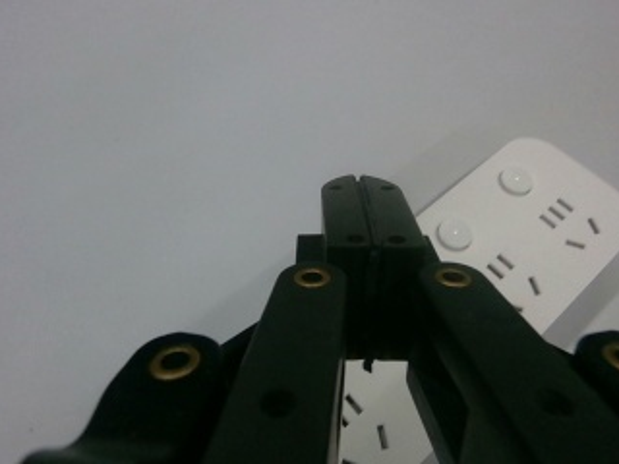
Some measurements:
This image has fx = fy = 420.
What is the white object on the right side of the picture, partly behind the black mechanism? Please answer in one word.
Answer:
Powerstrip
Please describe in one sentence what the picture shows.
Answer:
A black robotic gripper with brass-coloured rings at its joints is positioned over a white power strip lying on a plain pale surface.
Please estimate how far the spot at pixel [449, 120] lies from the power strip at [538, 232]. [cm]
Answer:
10.1 cm
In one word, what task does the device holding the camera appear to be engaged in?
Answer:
Grasping
